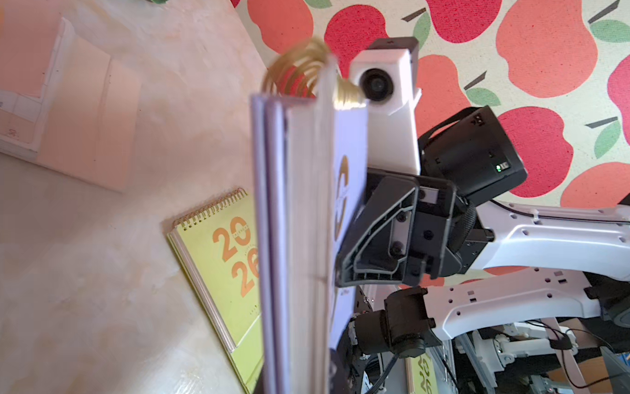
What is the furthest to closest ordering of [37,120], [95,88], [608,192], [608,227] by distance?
[608,192], [608,227], [95,88], [37,120]

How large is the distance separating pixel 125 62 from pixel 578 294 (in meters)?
0.61

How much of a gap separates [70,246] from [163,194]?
0.348 ft

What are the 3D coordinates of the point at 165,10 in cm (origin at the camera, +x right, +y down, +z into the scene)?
(-22.5, -26.1, 44.0)

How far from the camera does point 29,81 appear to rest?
0.19m

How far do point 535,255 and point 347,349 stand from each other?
30.7cm

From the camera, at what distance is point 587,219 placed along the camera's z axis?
1.122 ft

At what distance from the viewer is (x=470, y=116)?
0.25 meters

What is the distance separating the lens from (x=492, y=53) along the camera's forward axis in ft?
2.02

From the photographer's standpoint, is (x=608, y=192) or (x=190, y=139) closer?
(x=190, y=139)

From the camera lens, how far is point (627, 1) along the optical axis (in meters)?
0.54

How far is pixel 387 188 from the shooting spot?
0.638ft

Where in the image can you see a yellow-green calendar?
[225,264]

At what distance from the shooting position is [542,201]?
694 mm

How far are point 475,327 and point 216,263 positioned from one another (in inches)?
15.15

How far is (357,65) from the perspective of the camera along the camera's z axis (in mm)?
177

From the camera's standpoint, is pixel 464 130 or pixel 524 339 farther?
pixel 524 339

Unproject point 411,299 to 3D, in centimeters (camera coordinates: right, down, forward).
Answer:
(15.6, 15.8, 52.2)
